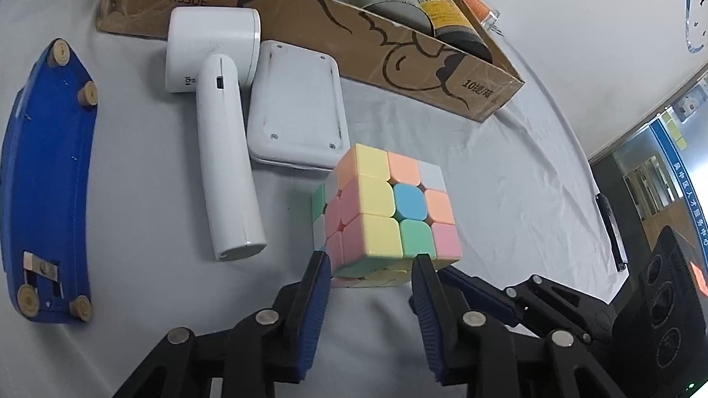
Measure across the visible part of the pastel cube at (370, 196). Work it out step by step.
True size: about 2.5 cm
Edges: (340, 202), (392, 192)
Size in pixels = sqrt((392 - 340)^2 + (202 - 192)^2) = 53 px
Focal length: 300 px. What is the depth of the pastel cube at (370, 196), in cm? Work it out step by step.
Depth = focal length * true size / size in pixels = 300 * 2.5 / 53 = 14.2 cm
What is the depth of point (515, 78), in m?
0.305
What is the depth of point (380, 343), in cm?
16.0
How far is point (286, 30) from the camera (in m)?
0.208
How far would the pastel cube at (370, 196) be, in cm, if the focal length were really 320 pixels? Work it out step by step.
Depth = focal length * true size / size in pixels = 320 * 2.5 / 53 = 15.1 cm
